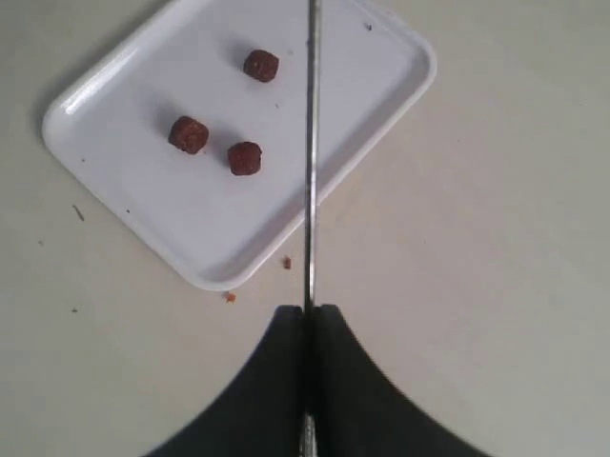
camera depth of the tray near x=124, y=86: 363 millimeters
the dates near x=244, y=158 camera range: 335 millimeters
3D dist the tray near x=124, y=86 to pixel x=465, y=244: 286 millimeters
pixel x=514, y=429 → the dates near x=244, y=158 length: 268 millimeters
